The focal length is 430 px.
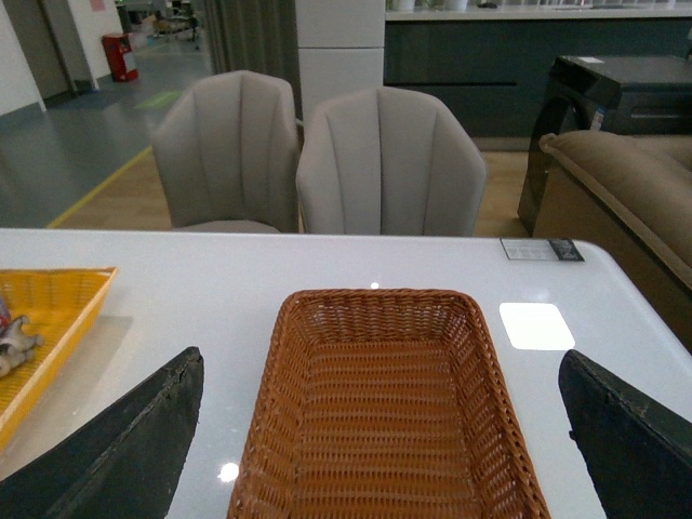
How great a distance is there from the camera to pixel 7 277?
2.023 ft

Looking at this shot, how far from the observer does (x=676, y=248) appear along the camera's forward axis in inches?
36.29

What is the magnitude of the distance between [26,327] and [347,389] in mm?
458

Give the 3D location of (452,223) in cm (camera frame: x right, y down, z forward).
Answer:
(27.4, -10.6, 110.9)

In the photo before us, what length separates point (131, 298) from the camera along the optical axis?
0.65 m

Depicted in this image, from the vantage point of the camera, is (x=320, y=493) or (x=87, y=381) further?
(x=87, y=381)

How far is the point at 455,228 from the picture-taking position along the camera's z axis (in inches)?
43.59

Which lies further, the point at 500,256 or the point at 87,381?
the point at 500,256

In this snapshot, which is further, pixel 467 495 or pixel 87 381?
pixel 87 381

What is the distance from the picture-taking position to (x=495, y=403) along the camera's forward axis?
406 millimetres

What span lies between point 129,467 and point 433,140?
1107 millimetres

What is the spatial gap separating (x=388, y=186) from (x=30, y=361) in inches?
33.88

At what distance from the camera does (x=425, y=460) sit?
420 millimetres

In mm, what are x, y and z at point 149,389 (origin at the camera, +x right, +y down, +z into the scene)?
(-37, 24, 81)

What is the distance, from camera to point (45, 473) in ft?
0.20

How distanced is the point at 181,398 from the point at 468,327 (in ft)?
1.49

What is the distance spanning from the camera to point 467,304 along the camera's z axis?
0.52 metres

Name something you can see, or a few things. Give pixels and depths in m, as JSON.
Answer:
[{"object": "basket", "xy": [378, 302], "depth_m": 0.542}]
